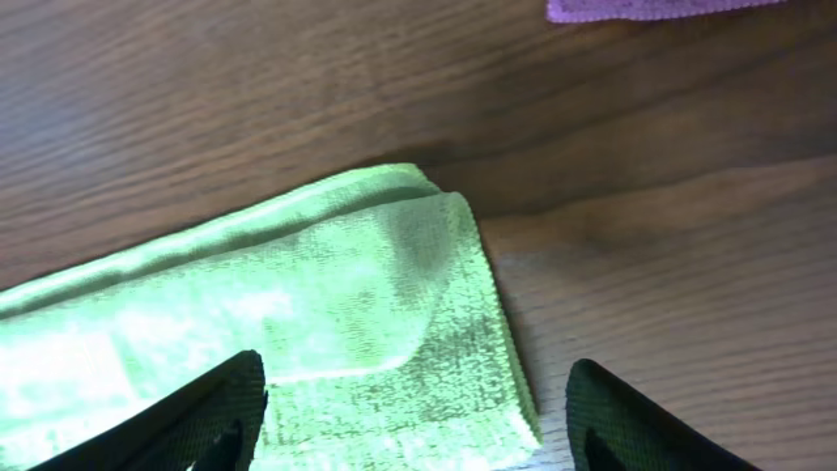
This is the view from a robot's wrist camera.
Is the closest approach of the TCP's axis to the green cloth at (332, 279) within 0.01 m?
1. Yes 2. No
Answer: 2. No
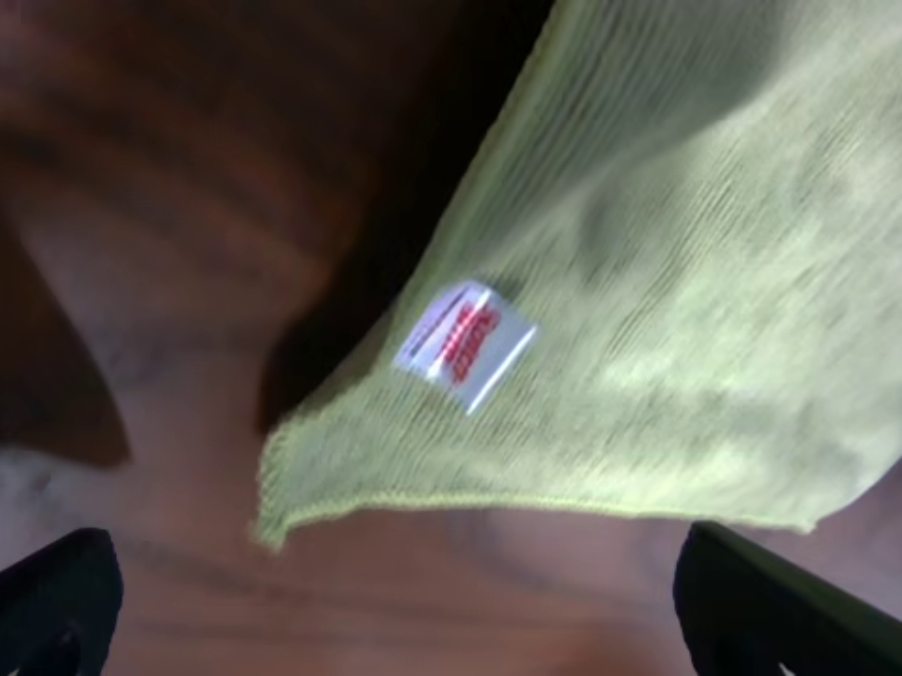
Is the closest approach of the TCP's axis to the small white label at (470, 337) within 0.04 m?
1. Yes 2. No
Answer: 1. Yes
